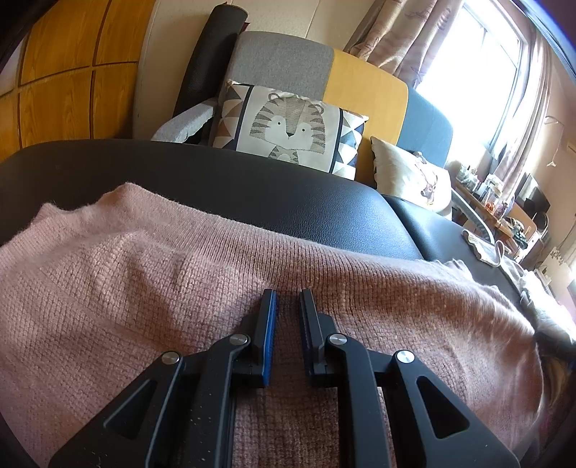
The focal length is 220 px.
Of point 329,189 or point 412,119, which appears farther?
point 412,119

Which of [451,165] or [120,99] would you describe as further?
[451,165]

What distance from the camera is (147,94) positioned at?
2.543 ft

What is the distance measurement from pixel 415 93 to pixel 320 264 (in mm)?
1055

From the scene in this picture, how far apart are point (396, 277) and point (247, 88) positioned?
0.71m

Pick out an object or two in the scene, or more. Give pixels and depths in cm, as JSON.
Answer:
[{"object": "black padded table", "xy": [252, 187], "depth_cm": 25.1}]

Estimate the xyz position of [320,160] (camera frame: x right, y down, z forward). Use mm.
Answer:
(119, -258, 673)

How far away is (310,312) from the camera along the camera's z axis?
0.318 feet

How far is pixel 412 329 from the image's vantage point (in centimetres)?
11.7

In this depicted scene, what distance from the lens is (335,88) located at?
66.5 cm

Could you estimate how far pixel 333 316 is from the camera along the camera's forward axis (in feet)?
0.39

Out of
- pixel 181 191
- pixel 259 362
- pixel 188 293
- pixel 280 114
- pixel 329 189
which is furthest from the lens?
pixel 280 114

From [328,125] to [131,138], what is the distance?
103.4 cm

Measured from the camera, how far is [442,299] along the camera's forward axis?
13.0 cm

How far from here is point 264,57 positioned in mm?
593

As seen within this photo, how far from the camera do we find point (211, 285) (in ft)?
0.35

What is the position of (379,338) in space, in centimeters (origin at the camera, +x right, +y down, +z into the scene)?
(5.5, 5.6, 11.0)

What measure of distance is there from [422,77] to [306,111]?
0.69m
